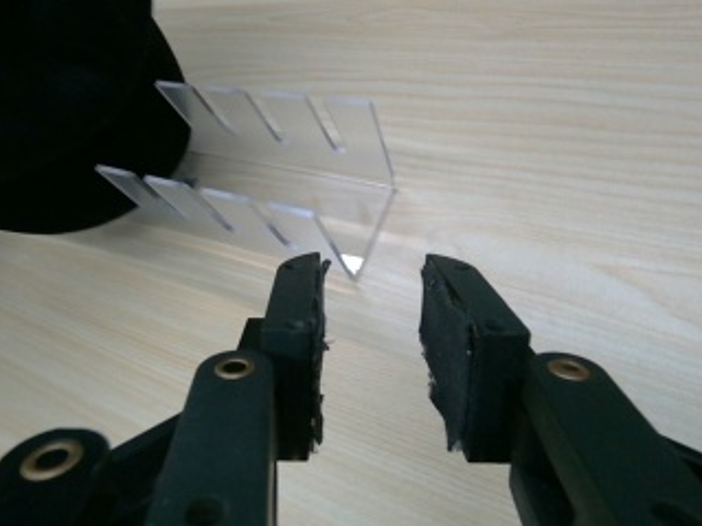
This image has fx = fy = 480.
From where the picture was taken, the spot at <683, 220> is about 23 centimeters away.
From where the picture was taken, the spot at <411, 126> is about 30 centimeters away.
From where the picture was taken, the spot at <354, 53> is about 35 centimeters away.
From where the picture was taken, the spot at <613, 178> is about 25 centimeters away.
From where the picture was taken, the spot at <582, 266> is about 24 centimeters away.
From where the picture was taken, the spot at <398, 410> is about 23 centimeters away.
